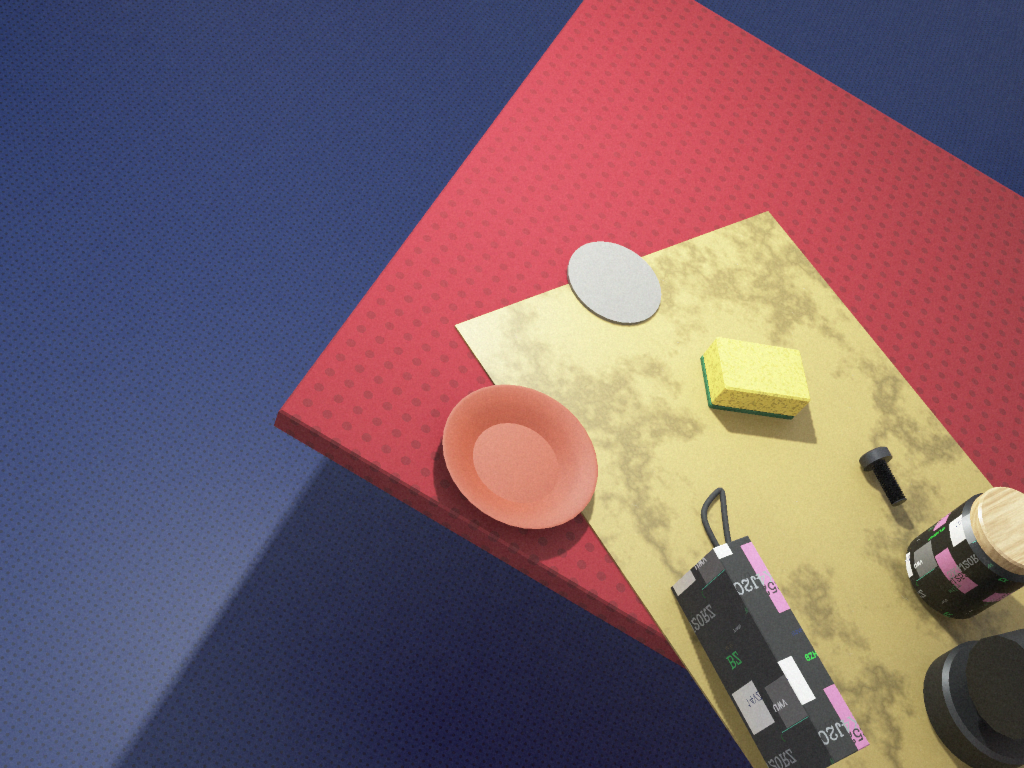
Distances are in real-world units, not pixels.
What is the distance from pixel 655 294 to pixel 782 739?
45.9 cm

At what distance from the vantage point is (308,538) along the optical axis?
1.613 meters

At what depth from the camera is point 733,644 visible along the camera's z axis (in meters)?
0.970

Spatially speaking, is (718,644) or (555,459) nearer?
(718,644)

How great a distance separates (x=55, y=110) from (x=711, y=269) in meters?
1.138

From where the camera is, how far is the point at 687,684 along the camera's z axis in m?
1.684

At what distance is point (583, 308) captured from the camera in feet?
3.837

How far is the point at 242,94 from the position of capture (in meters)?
2.008

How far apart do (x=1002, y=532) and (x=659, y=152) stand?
0.553 m

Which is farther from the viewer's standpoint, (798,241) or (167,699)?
(167,699)

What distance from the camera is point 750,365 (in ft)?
3.772

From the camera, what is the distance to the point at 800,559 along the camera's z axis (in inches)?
42.98

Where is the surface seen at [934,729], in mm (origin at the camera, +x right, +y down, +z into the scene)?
(364, 298, 1035)

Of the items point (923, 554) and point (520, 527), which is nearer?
point (520, 527)

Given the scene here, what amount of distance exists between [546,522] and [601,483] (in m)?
0.084

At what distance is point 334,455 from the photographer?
101.2 centimetres

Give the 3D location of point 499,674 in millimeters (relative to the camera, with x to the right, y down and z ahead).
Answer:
(-17, 387, 1598)
